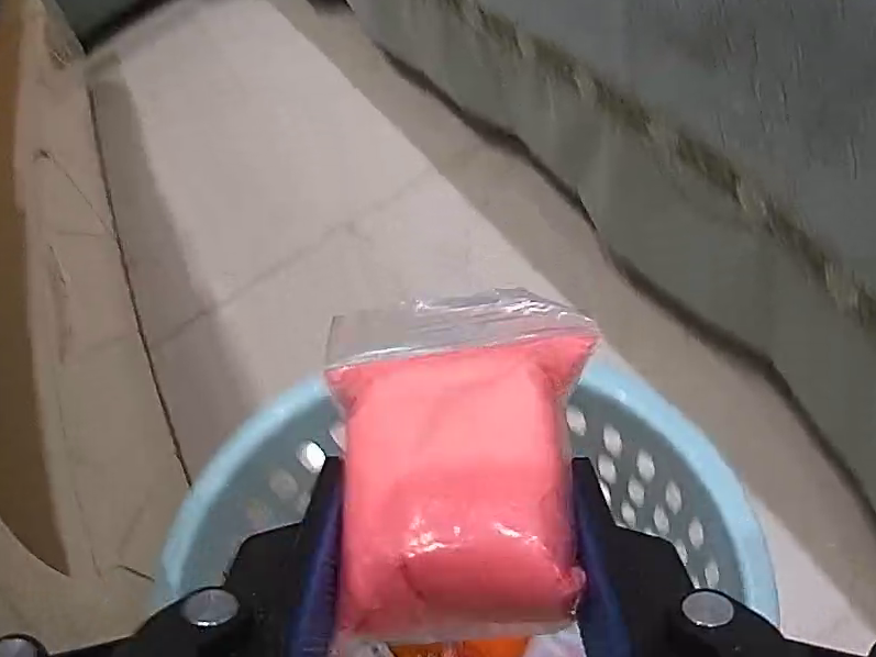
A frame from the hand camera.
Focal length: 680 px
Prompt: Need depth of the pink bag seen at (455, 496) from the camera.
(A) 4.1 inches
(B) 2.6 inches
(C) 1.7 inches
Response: A

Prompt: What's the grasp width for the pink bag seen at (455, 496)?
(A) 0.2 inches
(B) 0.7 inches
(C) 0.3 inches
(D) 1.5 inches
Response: D

